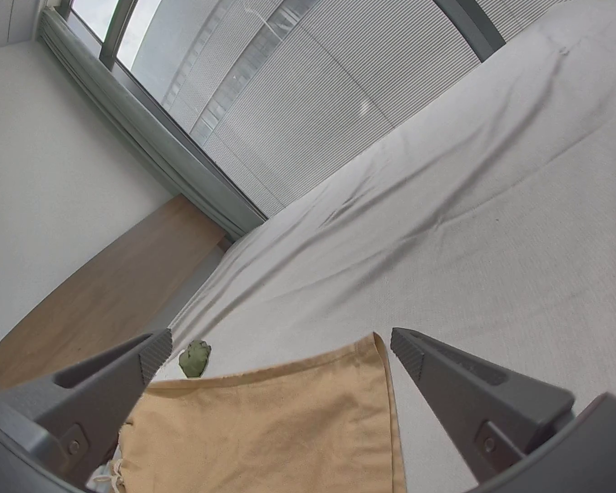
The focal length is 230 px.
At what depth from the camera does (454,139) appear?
0.385m

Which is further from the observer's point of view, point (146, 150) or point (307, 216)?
point (146, 150)

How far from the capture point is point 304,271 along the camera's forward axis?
0.461m

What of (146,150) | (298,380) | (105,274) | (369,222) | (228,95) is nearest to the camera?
(298,380)

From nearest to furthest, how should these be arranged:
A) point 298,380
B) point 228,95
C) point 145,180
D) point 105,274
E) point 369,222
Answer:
point 298,380, point 369,222, point 105,274, point 228,95, point 145,180

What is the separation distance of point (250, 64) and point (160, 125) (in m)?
0.618

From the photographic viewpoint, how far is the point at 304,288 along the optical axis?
40.9 centimetres

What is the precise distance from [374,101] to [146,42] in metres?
1.379

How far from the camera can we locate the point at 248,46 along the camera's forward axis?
2.733ft

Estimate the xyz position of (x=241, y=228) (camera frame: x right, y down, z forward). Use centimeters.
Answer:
(-38.7, -10.4, 134.0)

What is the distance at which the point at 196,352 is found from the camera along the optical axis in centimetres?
45.0

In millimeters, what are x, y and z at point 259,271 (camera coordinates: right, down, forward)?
(-135, 72, 656)

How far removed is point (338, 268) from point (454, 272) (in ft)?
0.625

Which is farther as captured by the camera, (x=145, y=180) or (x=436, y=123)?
(x=145, y=180)

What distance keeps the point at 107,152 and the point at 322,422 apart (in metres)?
1.689

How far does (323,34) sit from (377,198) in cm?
81.8

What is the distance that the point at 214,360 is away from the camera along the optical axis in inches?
16.96

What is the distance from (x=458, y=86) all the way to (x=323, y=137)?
61.0 cm

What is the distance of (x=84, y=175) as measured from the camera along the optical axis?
0.920m

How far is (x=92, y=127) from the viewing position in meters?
1.013

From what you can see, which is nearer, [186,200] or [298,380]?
[298,380]

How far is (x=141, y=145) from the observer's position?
1.097 meters

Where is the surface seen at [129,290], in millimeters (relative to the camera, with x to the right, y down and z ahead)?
(-799, 226, 892)
